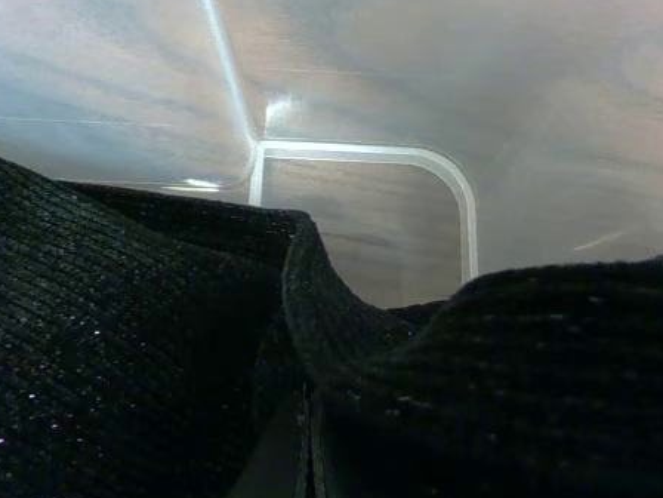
- Which one is closer to the lens, the spot at pixel (191, 362) or the spot at pixel (561, 243), in this image?
= spot at pixel (191, 362)
- Based on this photo, what's the distance between the spot at pixel (133, 346) and the spot at pixel (561, 243) in cm?
= 13.9
- Report the point-to-point distance between the spot at pixel (191, 362) and the spot at pixel (534, 105). [cm]
= 14.7
- How far away does the spot at pixel (534, 105) sit from the point where this was shot in cm?
= 17.7
- From the camera's viewpoint, is the spot at pixel (569, 162) closer in than the spot at pixel (133, 346)? Write 1 for yes and 0 for no.
= 0
